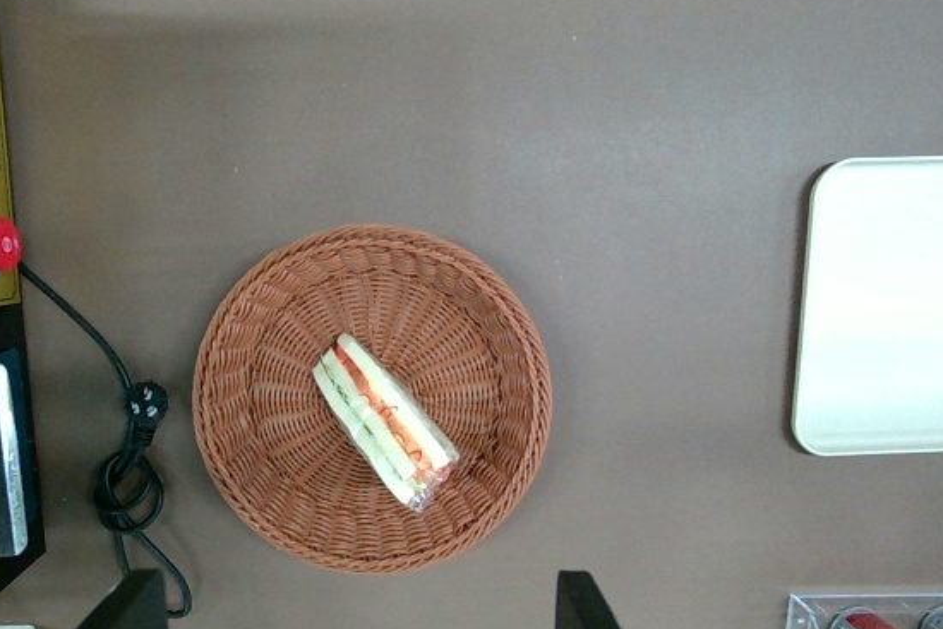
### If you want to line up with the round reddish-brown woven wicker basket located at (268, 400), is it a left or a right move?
Left for the round reddish-brown woven wicker basket located at (268, 400).

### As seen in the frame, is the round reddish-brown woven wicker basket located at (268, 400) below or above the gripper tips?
In the frame, the round reddish-brown woven wicker basket located at (268, 400) is above the gripper tips.

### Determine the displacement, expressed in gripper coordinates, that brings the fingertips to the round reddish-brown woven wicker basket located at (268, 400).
The fingertips will meet the round reddish-brown woven wicker basket located at (268, 400) after a gripper-frame move of 11.5 cm left, 4.6 cm down and 41.7 cm forward.

